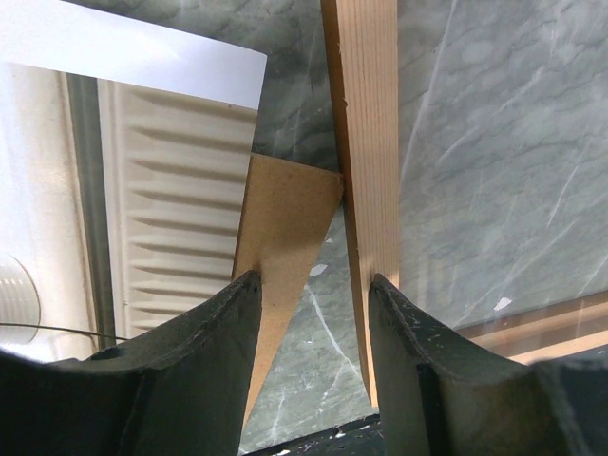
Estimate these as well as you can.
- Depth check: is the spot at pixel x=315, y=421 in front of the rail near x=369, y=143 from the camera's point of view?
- no
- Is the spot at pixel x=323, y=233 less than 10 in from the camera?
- yes
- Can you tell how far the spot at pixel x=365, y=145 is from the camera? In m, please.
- around 0.120 m
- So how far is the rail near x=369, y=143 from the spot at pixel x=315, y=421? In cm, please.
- around 18.9 cm
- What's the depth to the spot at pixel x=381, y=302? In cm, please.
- around 11.3 cm
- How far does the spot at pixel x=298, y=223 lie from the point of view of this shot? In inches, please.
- around 5.6 in
